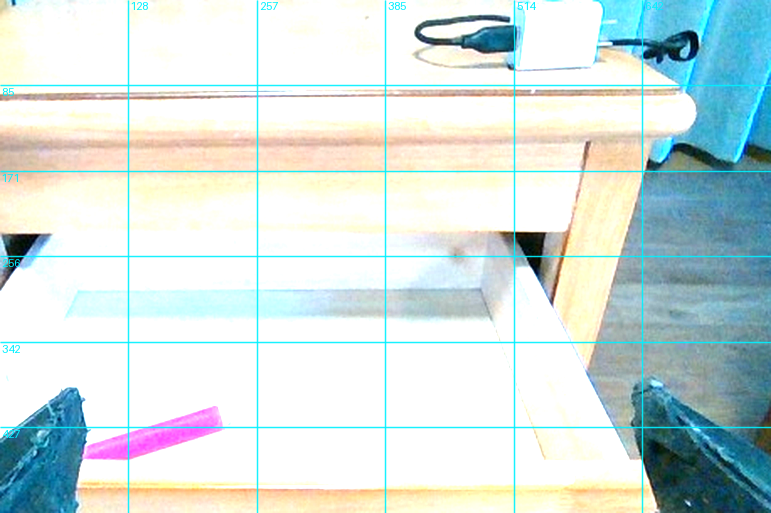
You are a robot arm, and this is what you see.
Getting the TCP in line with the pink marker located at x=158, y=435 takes 9.1 centimeters left and 22.9 centimeters down.
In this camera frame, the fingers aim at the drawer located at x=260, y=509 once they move down.
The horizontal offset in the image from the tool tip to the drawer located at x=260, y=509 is 2.2 centimeters left.
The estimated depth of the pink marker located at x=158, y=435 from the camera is 40.7 centimeters.
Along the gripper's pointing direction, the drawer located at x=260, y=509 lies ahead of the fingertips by 10.6 centimeters.
